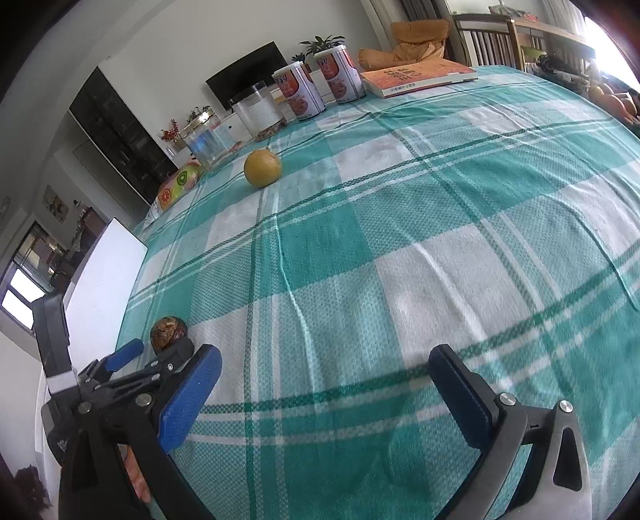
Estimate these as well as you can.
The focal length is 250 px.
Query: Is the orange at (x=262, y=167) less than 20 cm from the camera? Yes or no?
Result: No.
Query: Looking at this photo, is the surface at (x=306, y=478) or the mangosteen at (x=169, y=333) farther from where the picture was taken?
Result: The mangosteen at (x=169, y=333).
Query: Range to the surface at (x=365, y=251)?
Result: 16.8 cm.
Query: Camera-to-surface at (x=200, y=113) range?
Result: 216.3 cm.
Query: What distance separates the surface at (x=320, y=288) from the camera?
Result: 16.6 cm.
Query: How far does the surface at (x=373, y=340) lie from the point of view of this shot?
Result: 12.9 cm.
